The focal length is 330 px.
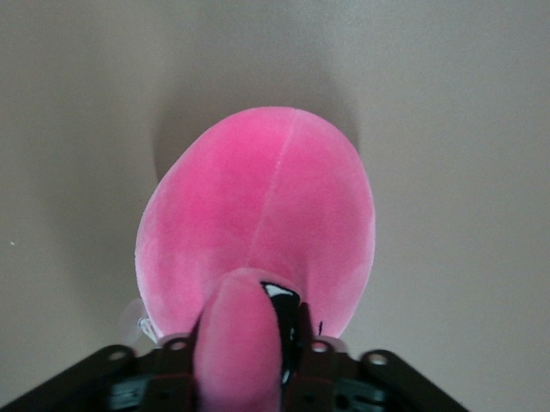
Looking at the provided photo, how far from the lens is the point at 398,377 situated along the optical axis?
0.10 m

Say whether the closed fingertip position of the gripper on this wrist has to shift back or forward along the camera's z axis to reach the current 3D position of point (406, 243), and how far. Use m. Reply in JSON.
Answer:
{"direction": "forward", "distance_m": 0.095}

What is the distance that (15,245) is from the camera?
295 millimetres

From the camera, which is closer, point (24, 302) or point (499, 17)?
point (499, 17)

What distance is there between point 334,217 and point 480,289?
183 mm

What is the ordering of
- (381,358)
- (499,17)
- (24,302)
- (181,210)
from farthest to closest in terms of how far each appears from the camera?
(24,302)
(499,17)
(181,210)
(381,358)

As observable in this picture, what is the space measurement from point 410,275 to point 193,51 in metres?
0.23

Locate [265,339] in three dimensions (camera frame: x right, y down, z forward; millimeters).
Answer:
(-4, 44, 113)

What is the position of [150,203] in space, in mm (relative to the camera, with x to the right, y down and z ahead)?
(-67, -3, 176)

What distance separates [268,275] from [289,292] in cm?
1.2

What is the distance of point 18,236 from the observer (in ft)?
0.95

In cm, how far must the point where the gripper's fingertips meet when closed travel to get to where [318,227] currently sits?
6.1

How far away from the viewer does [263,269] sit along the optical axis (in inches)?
6.10

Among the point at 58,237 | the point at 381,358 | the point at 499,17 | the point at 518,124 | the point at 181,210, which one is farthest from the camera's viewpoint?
the point at 58,237

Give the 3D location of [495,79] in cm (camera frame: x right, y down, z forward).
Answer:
(13.6, -8.2, 20.7)

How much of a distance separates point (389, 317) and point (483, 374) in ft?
0.38

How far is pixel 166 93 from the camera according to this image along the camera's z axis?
0.23 metres

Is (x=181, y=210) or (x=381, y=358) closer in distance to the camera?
(x=381, y=358)

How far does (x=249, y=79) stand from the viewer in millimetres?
219

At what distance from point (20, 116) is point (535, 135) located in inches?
14.26

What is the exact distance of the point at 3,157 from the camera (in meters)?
0.26

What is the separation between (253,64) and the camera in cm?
21.5

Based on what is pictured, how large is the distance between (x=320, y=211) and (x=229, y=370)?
0.09 metres

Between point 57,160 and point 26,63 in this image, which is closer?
point 26,63

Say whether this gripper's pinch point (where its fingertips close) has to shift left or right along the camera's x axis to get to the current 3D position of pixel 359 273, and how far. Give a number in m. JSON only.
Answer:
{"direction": "right", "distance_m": 0.054}

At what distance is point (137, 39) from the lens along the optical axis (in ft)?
0.70

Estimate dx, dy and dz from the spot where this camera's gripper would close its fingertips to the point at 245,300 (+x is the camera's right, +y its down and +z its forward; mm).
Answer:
(-2, -29, -41)
